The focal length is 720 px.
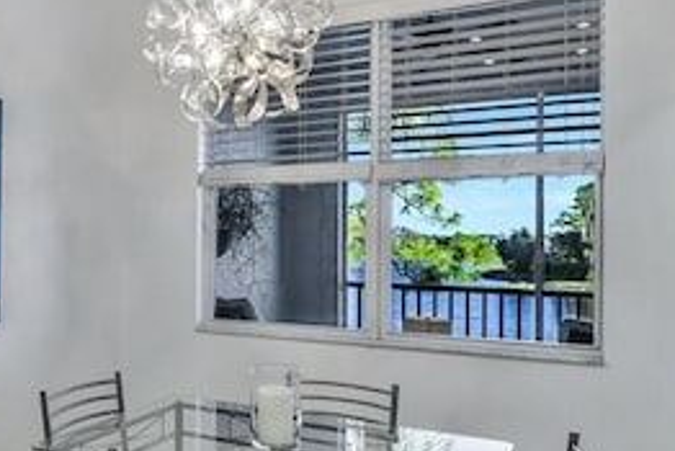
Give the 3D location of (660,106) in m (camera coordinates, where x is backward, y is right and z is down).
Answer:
(-3.11, 1.24, -0.47)

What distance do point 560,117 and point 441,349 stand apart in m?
1.14

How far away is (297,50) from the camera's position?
7.62ft

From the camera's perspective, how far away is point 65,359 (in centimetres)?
355

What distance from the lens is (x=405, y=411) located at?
344cm

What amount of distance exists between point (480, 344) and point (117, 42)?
250 cm

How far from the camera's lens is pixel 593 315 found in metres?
3.27

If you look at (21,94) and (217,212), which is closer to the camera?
(21,94)

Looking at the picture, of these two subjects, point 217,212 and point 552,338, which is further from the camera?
point 217,212

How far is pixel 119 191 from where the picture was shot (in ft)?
12.9

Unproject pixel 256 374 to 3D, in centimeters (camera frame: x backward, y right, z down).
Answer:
(-237, -28, 50)

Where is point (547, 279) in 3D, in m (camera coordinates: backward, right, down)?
(-3.35, 0.88, 0.24)

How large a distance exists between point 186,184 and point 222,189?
21 cm

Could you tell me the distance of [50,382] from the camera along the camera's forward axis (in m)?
3.45

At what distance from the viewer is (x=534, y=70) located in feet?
11.0

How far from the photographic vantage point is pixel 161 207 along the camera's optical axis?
13.0ft

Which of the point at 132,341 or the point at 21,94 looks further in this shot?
the point at 132,341

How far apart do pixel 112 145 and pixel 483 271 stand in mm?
2070

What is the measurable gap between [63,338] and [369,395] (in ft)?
5.18

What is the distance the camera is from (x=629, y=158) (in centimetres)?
317

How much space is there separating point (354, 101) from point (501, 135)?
73cm
